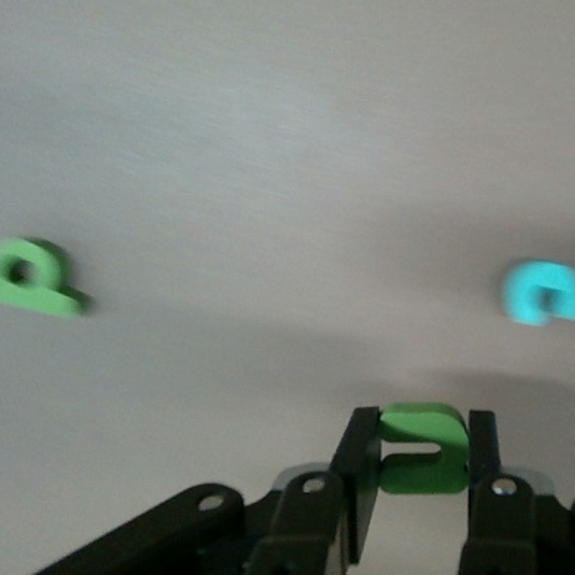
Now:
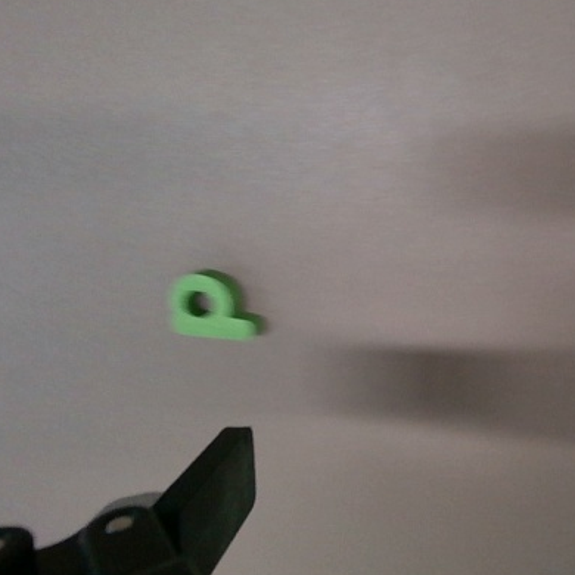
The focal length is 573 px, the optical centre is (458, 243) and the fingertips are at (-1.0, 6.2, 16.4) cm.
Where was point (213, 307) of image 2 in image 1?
[36, 277]
